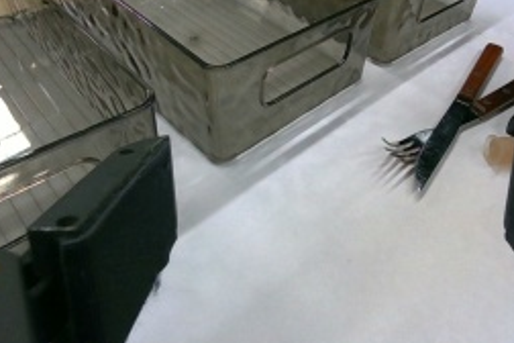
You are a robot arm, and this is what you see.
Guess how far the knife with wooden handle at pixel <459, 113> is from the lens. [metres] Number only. 0.333
